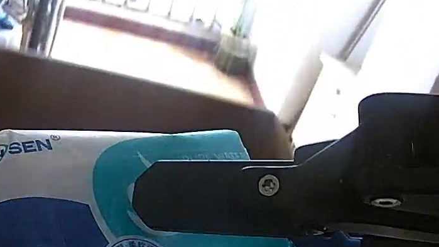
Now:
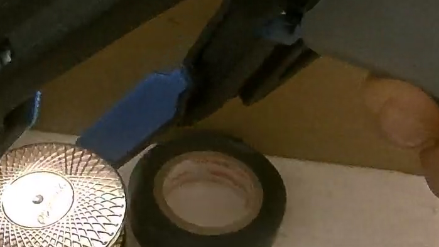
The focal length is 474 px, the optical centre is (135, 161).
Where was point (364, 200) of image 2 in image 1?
out of view
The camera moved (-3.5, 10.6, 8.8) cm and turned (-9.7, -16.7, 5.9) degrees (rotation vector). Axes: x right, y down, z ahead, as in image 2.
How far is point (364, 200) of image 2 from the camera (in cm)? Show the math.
In image 1: out of view, so can't triangulate
Depth by eye: about 22.2 cm
